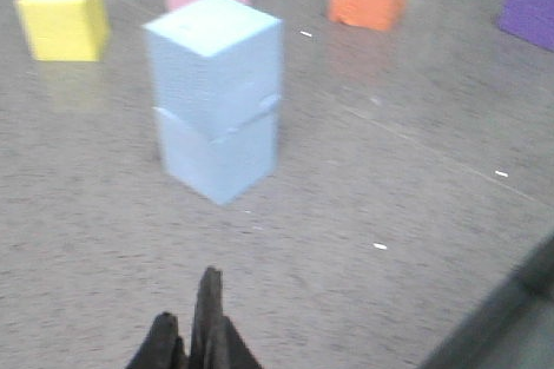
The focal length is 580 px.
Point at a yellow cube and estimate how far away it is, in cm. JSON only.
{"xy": [63, 17], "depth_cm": 54.4}
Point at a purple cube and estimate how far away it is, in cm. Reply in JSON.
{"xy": [539, 4], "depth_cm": 52.0}
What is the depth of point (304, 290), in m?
0.354
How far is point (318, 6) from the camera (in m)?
0.626
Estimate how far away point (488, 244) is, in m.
0.371
